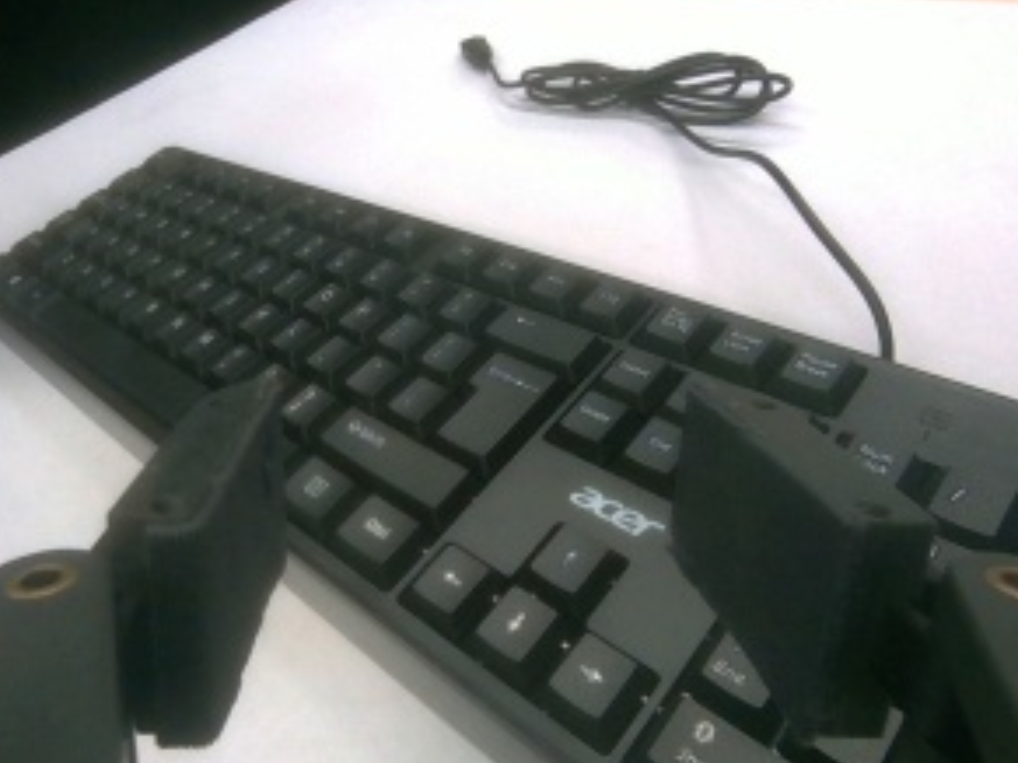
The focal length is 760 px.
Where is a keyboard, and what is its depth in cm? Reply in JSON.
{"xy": [488, 369], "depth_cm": 21.8}
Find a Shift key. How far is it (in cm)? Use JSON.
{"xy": [421, 477], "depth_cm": 19.6}
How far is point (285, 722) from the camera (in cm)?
17.9
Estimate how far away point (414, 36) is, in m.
0.497
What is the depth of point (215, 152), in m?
0.435
